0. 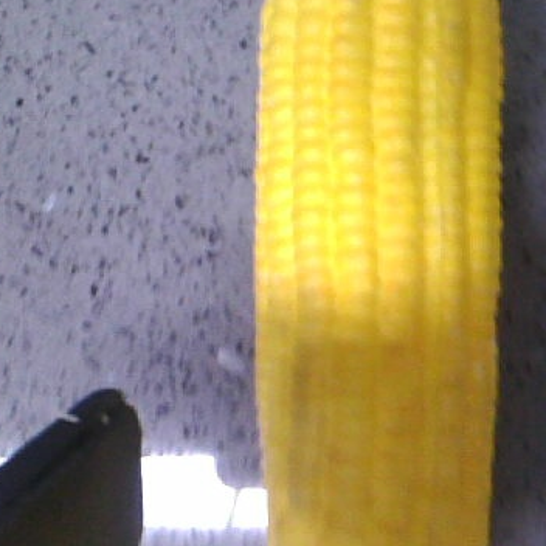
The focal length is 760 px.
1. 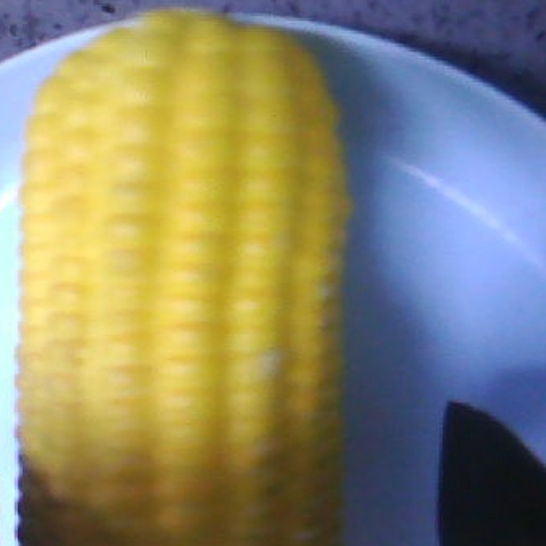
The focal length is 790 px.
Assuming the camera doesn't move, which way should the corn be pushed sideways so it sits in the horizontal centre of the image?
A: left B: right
B
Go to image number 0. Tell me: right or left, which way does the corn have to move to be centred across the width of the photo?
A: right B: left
B
